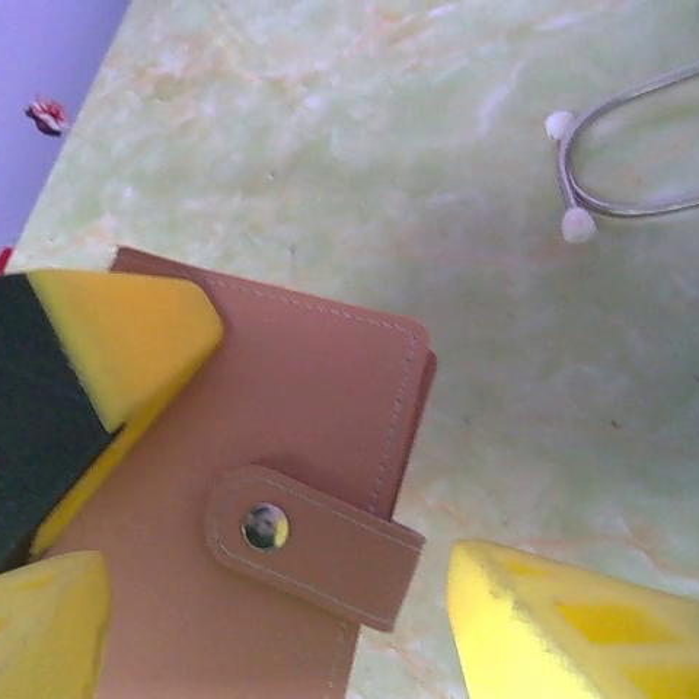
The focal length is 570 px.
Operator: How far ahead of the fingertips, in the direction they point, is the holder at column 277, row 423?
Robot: 4 centimeters.
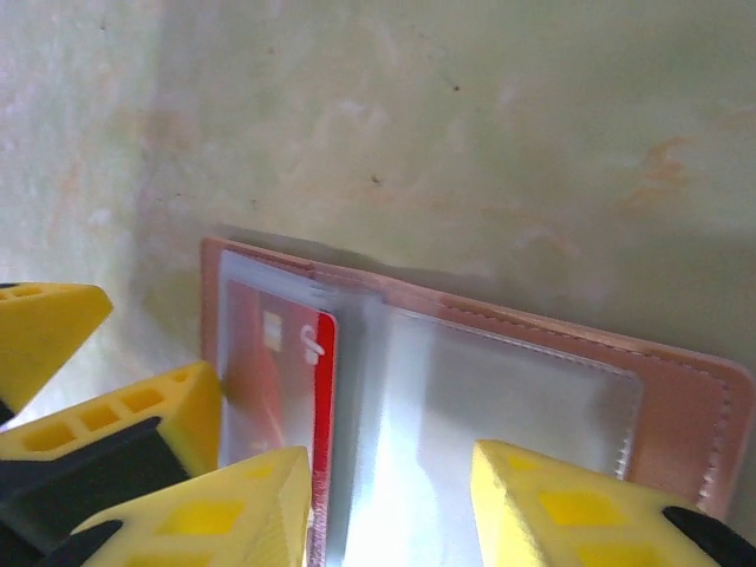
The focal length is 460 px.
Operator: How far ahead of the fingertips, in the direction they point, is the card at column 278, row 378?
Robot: 6 centimeters.
